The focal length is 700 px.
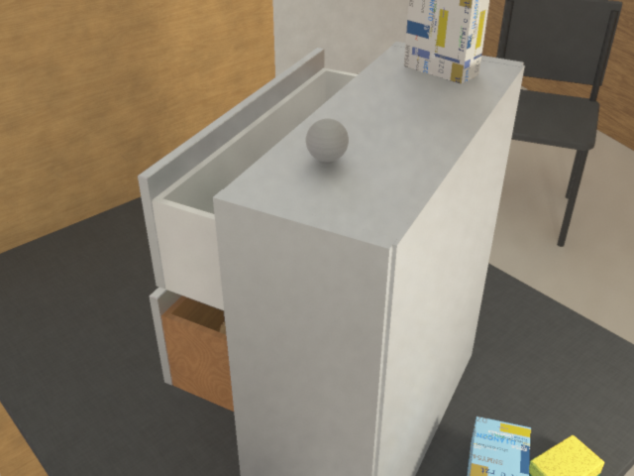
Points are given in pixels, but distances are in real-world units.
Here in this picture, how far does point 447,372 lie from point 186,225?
0.482 m

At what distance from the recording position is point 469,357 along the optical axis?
46.60 inches

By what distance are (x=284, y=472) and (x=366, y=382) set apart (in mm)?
226

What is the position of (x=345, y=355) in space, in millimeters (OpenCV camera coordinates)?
(27, 113, 673)

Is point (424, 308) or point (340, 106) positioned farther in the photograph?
point (340, 106)

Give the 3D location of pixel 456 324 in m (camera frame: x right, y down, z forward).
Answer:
(0.192, 0.120, 0.969)

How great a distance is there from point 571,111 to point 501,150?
6.622 feet

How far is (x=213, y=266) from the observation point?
28.95 inches

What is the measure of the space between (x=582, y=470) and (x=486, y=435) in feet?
0.454

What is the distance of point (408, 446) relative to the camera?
892mm

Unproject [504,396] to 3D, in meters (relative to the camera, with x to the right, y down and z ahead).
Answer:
(0.301, 0.254, 1.128)

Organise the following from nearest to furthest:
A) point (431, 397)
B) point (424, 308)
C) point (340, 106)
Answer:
1. point (424, 308)
2. point (340, 106)
3. point (431, 397)

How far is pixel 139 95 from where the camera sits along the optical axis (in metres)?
1.493

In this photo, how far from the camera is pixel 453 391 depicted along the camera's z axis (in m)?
1.121

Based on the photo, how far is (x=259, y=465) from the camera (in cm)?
85.3

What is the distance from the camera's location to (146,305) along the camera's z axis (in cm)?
130.1

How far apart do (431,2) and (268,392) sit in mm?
491

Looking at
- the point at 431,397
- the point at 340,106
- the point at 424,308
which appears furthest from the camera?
the point at 431,397

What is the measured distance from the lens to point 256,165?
27.29 inches

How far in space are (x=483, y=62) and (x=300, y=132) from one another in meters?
0.304

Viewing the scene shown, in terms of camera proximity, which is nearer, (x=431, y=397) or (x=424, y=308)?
(x=424, y=308)

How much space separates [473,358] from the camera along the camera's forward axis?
119.6 cm
